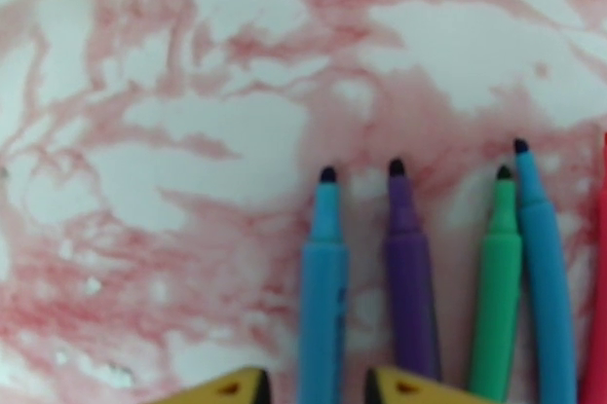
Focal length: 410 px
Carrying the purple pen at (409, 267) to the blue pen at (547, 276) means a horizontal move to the right in the frame.
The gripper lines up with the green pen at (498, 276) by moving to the right.
